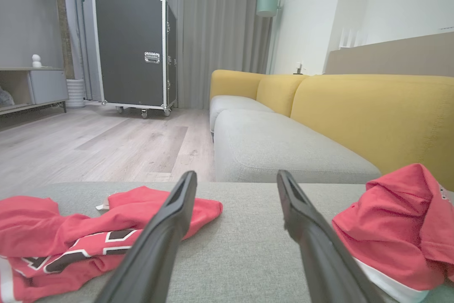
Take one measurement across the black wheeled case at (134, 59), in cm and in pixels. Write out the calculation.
True size ≈ 71.9 cm
Edges: (100, 59), (168, 59)
Apparent size = 168 - 100 = 68 px
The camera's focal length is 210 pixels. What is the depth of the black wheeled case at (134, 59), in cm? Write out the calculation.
Distance from the camera = focal length · true size / apparent size = 210 · 71.9 / 68 = 222.0 cm
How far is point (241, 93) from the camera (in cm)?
272.0
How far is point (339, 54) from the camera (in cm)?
159.4
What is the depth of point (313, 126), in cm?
129.9
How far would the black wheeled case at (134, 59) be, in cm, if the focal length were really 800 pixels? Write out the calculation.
Distance from the camera = focal length · true size / apparent size = 800 · 71.9 / 68 = 845.9 cm
